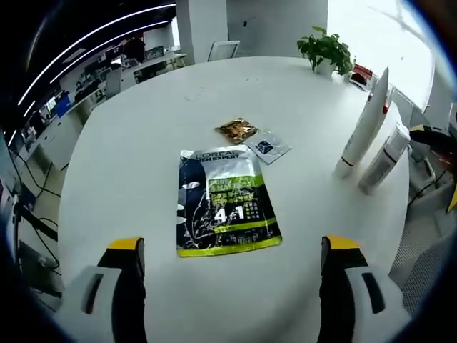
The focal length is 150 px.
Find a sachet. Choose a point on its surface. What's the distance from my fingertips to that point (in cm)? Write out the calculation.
Where the fingertips would meet: pixel (229, 229), depth ≈ 12.4 cm
Sachet: pixel (226, 201), depth ≈ 18.4 cm
Ahead = object depth - fingertip depth = 18.4 - 12.4 = 6.0 cm
Right of the fingertips ≈ -0.5 cm
Down from the fingertips ≈ -1.3 cm
Distance = √(ahead² + right² + down²) = √(6.0² + (-0.5)² + (-1.3)²) = 6.2 cm
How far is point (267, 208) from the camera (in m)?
0.177
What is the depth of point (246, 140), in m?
0.258
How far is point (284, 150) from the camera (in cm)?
24.1
